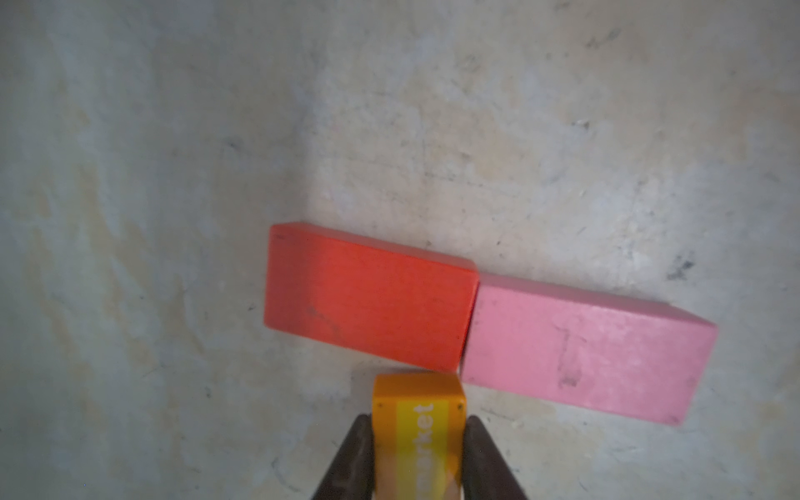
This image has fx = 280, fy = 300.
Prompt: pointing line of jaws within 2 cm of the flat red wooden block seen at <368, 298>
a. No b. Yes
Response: a

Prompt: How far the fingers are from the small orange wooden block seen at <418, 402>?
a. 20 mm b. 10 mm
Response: a

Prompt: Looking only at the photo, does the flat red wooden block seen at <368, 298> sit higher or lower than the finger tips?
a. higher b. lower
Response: a

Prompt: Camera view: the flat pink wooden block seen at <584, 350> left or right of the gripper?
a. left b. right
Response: b

